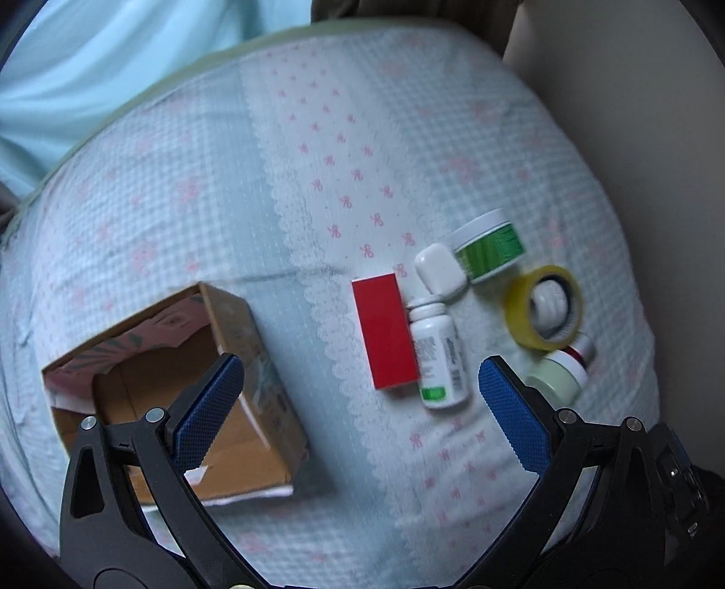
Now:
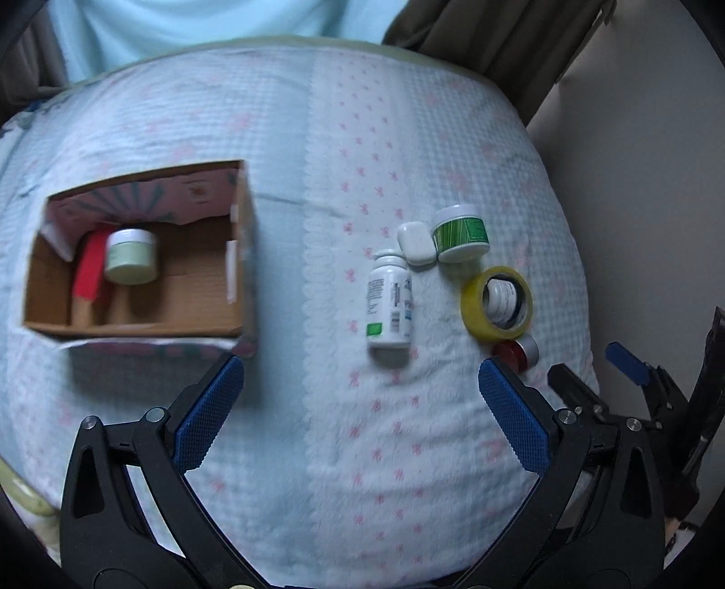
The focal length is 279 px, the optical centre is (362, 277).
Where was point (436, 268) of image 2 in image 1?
[470, 292]
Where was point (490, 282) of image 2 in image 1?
[534, 291]
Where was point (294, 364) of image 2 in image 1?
[353, 446]
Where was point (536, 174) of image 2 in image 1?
[539, 118]
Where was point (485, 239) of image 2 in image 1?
[519, 246]
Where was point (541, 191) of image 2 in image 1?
[551, 139]
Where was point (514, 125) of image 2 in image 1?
[494, 65]
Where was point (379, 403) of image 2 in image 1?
[447, 452]
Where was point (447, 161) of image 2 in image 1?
[442, 144]
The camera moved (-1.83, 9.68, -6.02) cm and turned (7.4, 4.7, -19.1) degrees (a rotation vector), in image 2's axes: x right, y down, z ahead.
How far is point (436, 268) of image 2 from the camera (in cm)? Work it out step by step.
Match in image 1: (470, 292)
Lens distortion: small
Without the rotation = (470, 292) rotated by (-7.4, -4.7, 19.1) degrees = (430, 358)
Shift in y = 358 - 268 = 90 px
Pixels from centre = 358 - 277 = 81 px
Depth = (focal length · move down - pixels from centre · move ahead) / shift = (279 · 9.68 - 81 · (-6.02)) / 90 = (2700.72 - (-487.62)) / 90 = 3188.34 / 90 = 35.4 cm
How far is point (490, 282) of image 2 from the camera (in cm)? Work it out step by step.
Match in image 1: (534, 291)
Lens distortion: too large to triangulate
Depth ≈ 31.6 cm
